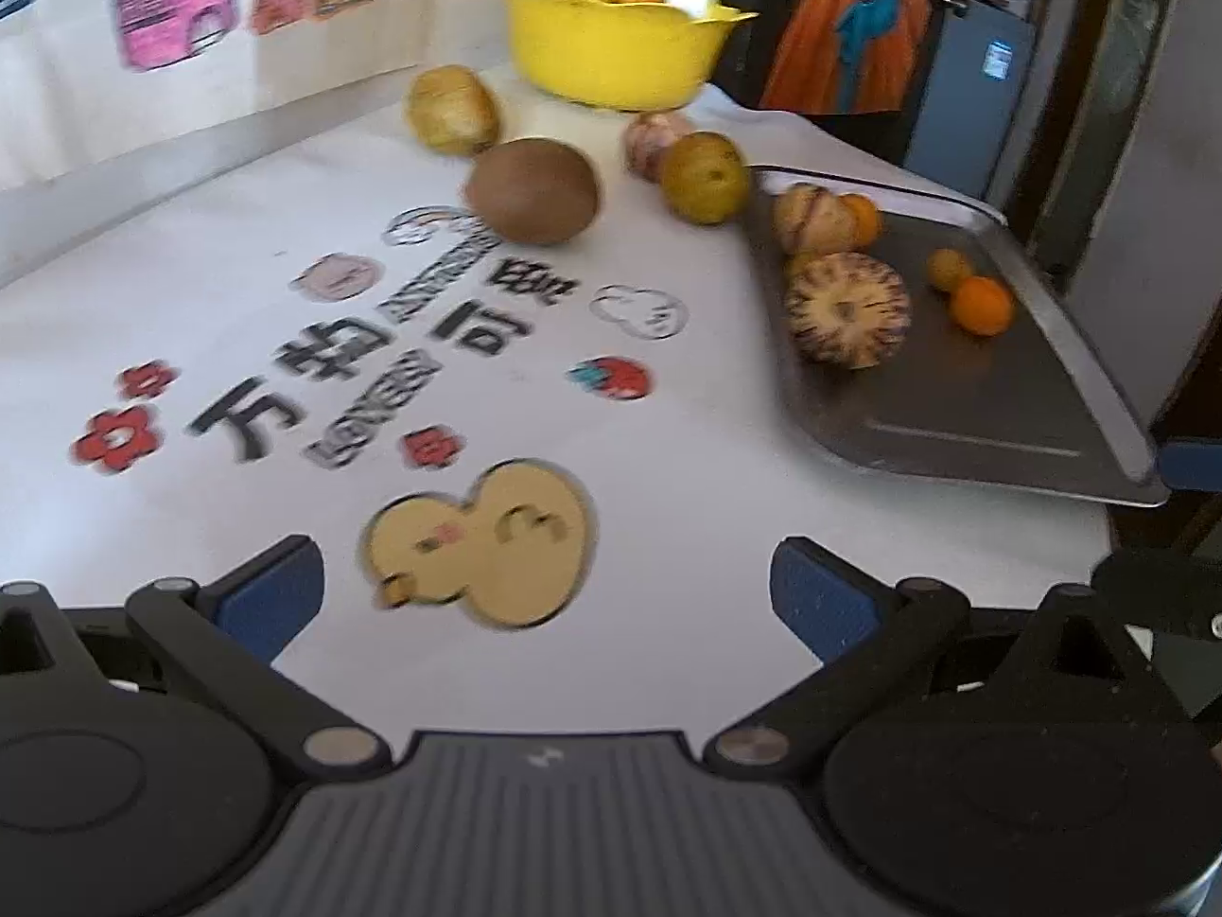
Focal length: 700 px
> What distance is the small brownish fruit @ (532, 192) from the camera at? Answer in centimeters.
31.1 cm.
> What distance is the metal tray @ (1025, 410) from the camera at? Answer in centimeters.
27.4 cm.
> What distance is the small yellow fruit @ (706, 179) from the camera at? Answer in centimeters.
35.5 cm.
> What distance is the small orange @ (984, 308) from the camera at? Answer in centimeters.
30.9 cm.
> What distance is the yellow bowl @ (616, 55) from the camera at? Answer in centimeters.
47.7 cm.
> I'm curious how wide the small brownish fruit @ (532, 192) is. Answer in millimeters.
63 mm.
